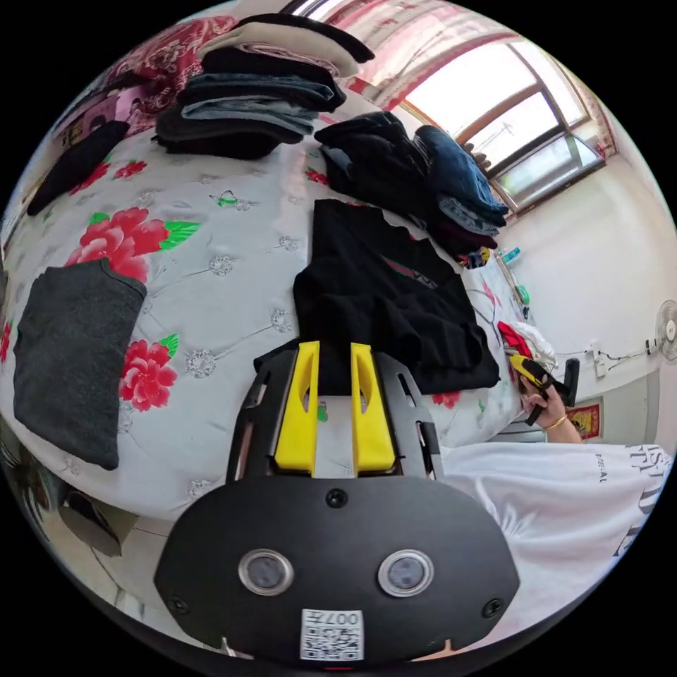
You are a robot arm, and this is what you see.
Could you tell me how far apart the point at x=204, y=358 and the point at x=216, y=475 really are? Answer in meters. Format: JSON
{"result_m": 0.133}
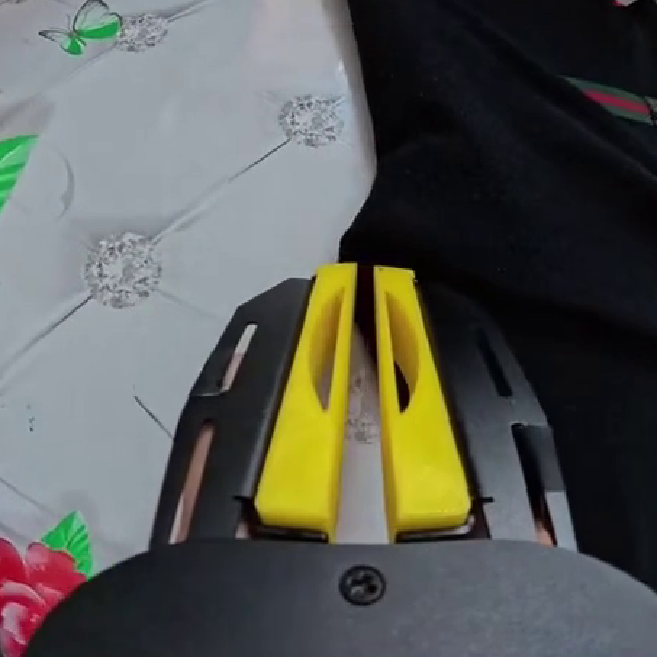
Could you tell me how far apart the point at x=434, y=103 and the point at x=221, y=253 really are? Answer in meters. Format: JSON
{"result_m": 0.133}
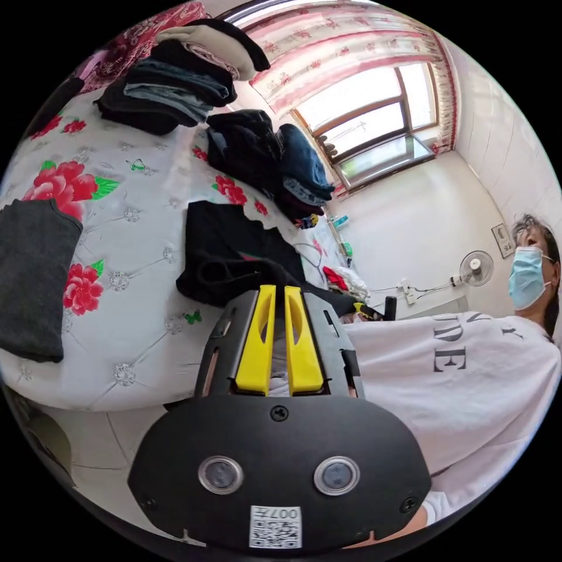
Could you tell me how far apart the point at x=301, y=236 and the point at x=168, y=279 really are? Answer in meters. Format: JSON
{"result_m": 0.816}
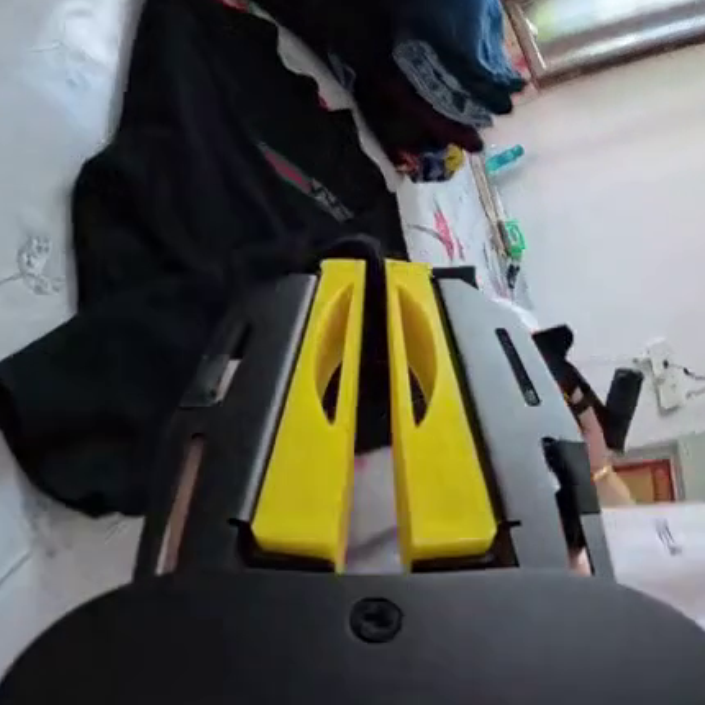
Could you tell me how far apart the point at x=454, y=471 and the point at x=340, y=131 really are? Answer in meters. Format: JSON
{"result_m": 0.641}
